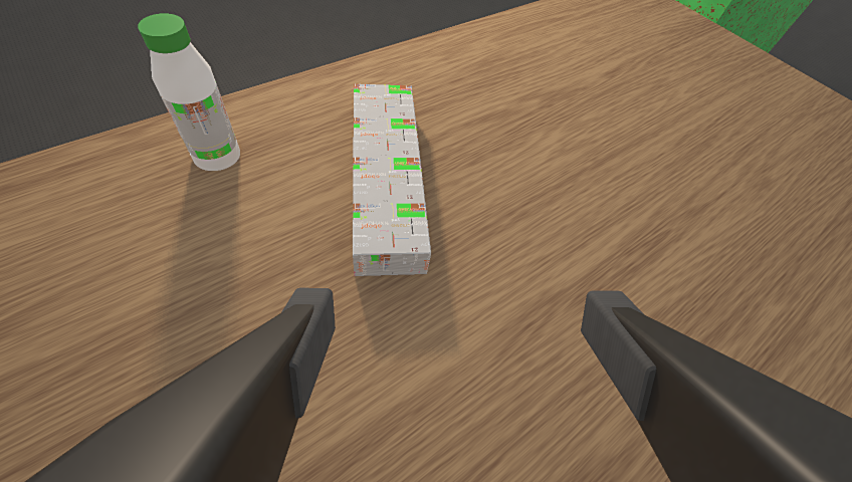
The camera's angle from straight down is 34 degrees.
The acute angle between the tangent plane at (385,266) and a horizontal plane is 90 degrees.
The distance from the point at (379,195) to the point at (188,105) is 6.6 inches.
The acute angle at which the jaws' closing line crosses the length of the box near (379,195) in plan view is 84 degrees.
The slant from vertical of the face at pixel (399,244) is 90 degrees.
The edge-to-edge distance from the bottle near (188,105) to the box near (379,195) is 4.4 inches.
